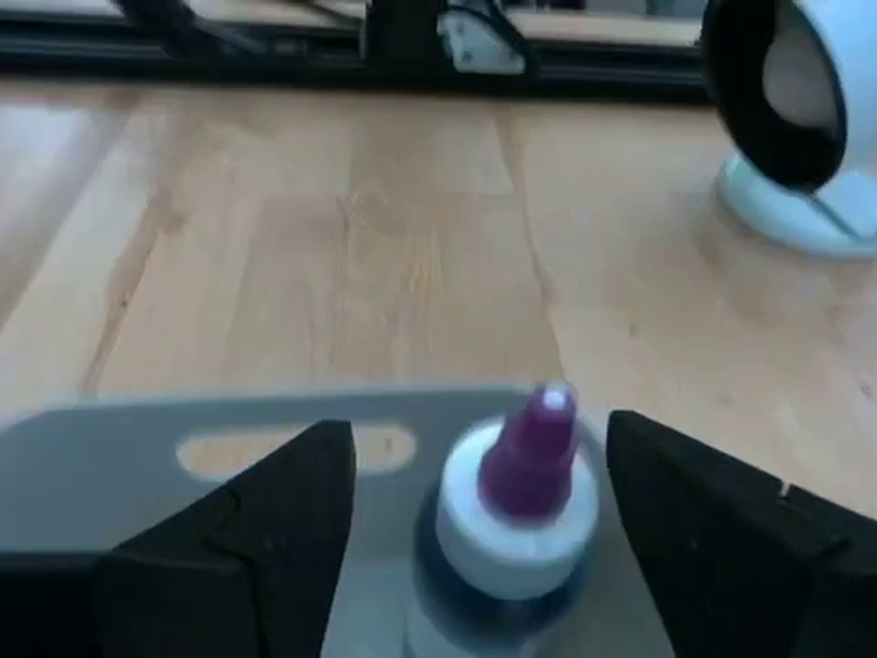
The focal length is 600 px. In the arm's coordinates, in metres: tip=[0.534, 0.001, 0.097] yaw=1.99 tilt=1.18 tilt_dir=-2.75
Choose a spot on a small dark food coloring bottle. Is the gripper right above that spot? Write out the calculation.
Small dark food coloring bottle: at (519, 494)
Where the gripper would land: (478, 464)
Error right in the image ≈ 0.006 m
Error up in the image ≈ -0.009 m
Image right, in the arm's axes = (cos(yaw), sin(yaw)) = (cos(1.99), sin(1.99)) = (-0.407, 0.913)
Image up, in the arm's axes = (-sin(yaw), cos(yaw)) = (-0.913, -0.407)
Move = error right × image right + error up × image up = 0.006 × (-0.407, 0.913) + (-0.009) × (-0.913, -0.407) = (0.006, 0.009) m
New position = tip + move = (0.534, 0.001) + (0.006, 0.009) = (0.540, 0.010) m
Distance to move = √(0.006² + 0.009²) = 0.011 m
Lined up (within 0.02 m)? 0.011 < 0.02, so yes
